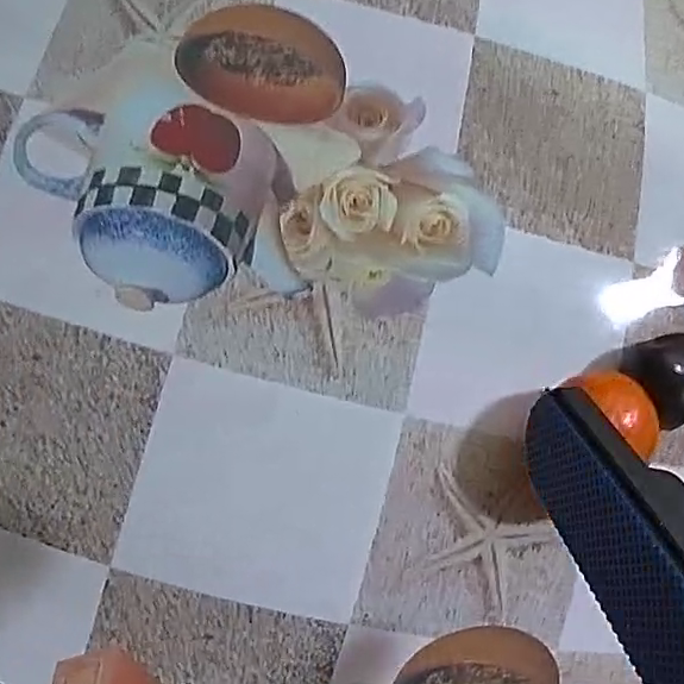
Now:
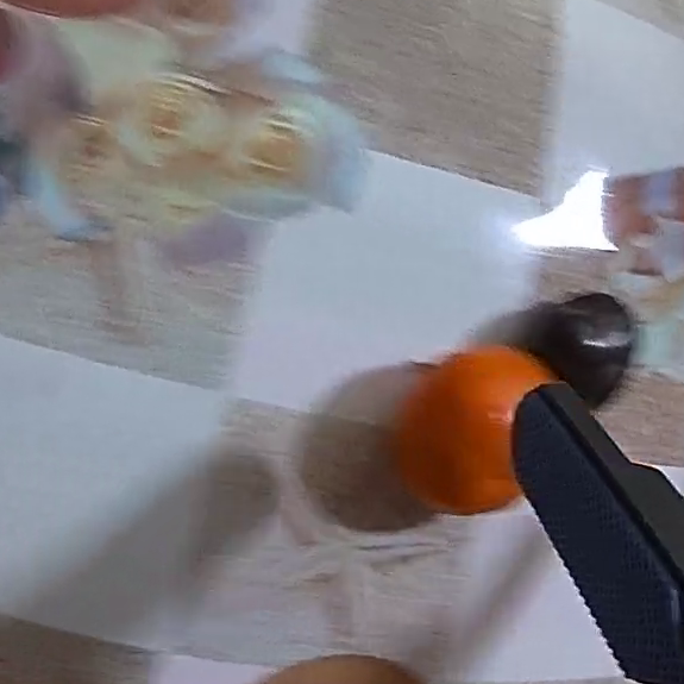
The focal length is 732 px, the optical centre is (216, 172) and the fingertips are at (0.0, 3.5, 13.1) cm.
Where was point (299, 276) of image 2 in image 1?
[456, 324]
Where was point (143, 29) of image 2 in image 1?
[334, 133]
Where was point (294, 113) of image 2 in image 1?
[450, 200]
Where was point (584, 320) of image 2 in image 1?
[669, 352]
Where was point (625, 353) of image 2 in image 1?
out of view
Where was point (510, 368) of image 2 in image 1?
[617, 385]
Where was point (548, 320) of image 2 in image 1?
[642, 354]
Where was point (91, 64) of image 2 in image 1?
[293, 160]
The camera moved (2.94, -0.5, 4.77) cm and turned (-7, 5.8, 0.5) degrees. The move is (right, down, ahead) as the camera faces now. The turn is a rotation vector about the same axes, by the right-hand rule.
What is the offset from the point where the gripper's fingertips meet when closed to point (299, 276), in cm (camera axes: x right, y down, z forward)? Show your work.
Same point in image 1: (456, 324)
Lens distortion: too large to triangulate
Depth: about 15.7 cm
Right of the camera = (x - centre x) * depth / focal length = (299 - 216) * 15.7 / 732 = 1.8 cm
Down from the camera = (y - centre y) * depth / focal length = (276 - 172) * 15.7 / 732 = 2.2 cm
Offset = (right, down, depth) - fingertips = (1.8, 2.2, 15.7) - (0.0, 3.5, 13.1) = (1.8, -1.3, 2.6) cm
If I closed now, would that point be between the fingertips? no
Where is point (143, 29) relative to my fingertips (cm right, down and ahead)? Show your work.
Same point in image 1: (334, 133)
Lens distortion: small
Corrected for the turn = (334, 133) rotated by (7, -5.8, -0.5) degrees = (259, 42)
Disparity in x = 259 - 143 = 116 px
Pixels from centre = 259 - 216 = 43 px
Depth = (focal length * move right - pixels from centre * move ahead) / disparity = (732 * 2.94 - 43 * 4.77) / 116 = (2152.08 - 205.11) / 116 = 1946.97 / 116 = 16.8 cm
Right of the camera = (x - centre x) * depth / focal length = (143 - 216) * 16.8 / 732 = -1.7 cm
Down from the camera = (y - centre y) * depth / focal length = (29 - 172) * 16.8 / 732 = -3.3 cm
Offset = (right, down, depth) - fingertips = (-1.7, -3.3, 16.8) - (0.0, 3.5, 13.1) = (-1.7, -6.8, 3.7) cm
If I closed now, would that point be between the fingertips? no
